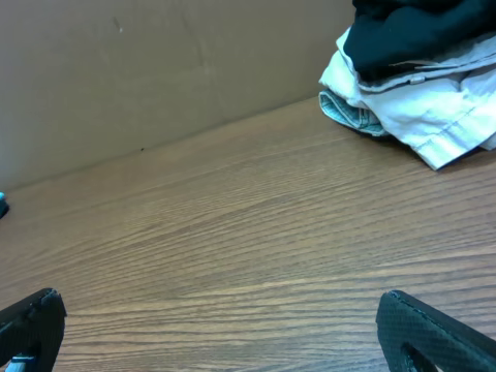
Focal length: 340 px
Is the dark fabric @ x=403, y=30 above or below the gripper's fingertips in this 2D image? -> In the 2D image, the dark fabric @ x=403, y=30 is above the gripper's fingertips.
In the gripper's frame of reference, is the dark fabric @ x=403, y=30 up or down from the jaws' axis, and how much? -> Shift 2.9 in up.
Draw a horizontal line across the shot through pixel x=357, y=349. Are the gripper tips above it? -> Yes.
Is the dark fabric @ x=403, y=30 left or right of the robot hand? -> Right, no doubt.
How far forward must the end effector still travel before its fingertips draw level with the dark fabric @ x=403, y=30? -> Something like 10.7 in.
